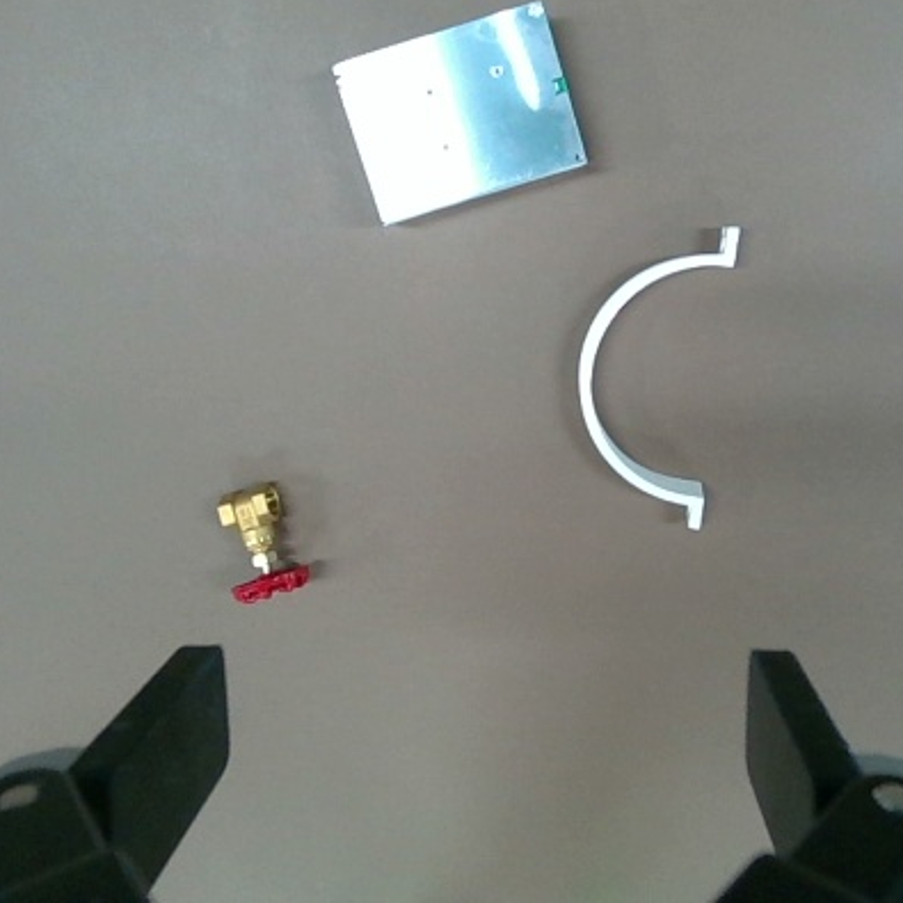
Which horizontal side of the metal plate seen at [460, 113] does the robot's hand occupy in the photo? right
Which vertical image direction should the gripper follow to keep its distance from the metal plate seen at [460, 113]? down
To keep away from the curved white plastic clip, should the gripper head left or head right? left
With respect to the picture, does the metal plate seen at [460, 113] head down or up to reach the curved white plastic clip? down
